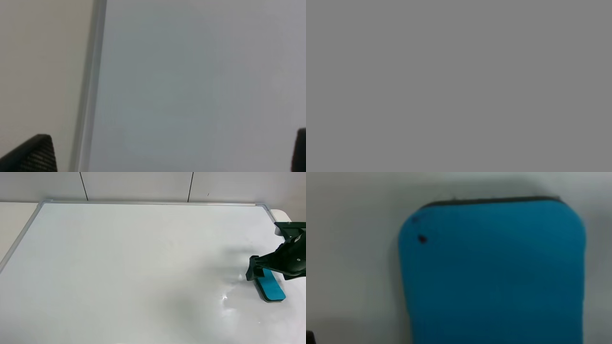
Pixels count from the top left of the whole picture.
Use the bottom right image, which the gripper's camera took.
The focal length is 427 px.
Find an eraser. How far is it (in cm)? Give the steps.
Pixel: (494, 317)
Edges: (409, 314), (583, 314)
Apparent size = 583 − 409 = 174 px
Real size ≈ 5.3 cm
Depth = focal length × real size ÷ apparent size = 427 × 5.3 ÷ 174 = 13.0 cm
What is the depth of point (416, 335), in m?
0.13
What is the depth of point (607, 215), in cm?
13.1
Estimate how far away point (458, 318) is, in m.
0.13
